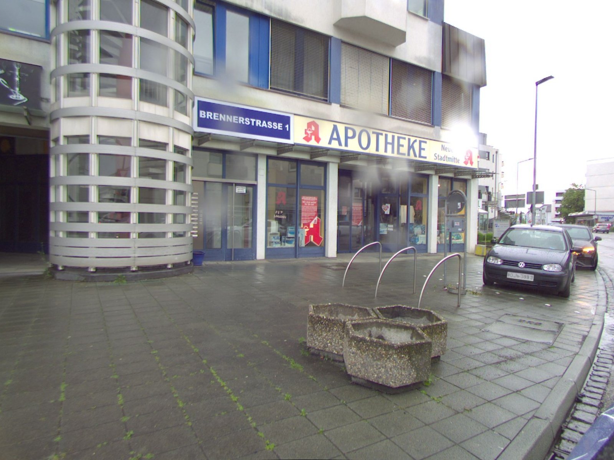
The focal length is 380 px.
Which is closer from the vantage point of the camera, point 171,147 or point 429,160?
point 171,147

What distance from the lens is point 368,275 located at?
9.32m

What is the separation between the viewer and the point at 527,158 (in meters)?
43.4

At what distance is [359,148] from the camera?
1276 cm

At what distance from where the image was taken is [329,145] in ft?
39.8

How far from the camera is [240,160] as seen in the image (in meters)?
12.4

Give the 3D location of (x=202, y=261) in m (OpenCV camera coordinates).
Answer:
(-2.74, 0.79, 9.98)

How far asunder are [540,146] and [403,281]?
14456mm

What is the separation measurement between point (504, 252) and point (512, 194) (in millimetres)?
41751

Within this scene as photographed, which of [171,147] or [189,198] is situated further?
[189,198]

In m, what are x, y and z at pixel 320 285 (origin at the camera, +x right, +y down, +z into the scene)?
(0.27, 1.06, 7.59)

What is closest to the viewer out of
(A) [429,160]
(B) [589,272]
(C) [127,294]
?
(C) [127,294]

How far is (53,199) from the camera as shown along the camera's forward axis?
25.9 ft

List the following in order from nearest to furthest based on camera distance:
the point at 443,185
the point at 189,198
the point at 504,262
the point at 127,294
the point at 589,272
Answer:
the point at 127,294, the point at 504,262, the point at 189,198, the point at 589,272, the point at 443,185

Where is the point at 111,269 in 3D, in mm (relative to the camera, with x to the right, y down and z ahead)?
(-3768, 732, 7368)

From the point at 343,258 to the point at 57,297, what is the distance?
8225 millimetres

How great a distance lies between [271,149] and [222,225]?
259 centimetres

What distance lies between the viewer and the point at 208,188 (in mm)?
10519

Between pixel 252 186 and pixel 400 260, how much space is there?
523cm

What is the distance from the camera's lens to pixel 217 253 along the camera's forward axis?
35.0ft

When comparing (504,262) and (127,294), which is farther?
(504,262)

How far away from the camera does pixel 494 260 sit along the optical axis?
815 cm

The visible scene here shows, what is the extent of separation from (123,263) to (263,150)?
5.20 m
